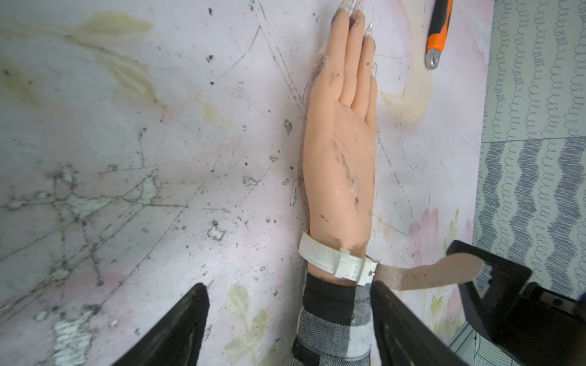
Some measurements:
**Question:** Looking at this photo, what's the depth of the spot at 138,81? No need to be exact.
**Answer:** 0.10 metres

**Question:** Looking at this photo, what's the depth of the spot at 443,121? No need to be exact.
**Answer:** 0.32 metres

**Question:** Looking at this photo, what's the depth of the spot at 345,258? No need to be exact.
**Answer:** 0.14 metres

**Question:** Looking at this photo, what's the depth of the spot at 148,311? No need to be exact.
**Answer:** 0.11 metres

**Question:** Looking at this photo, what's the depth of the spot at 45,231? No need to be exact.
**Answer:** 0.09 metres

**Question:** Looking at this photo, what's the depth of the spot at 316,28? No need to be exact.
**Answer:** 0.17 metres

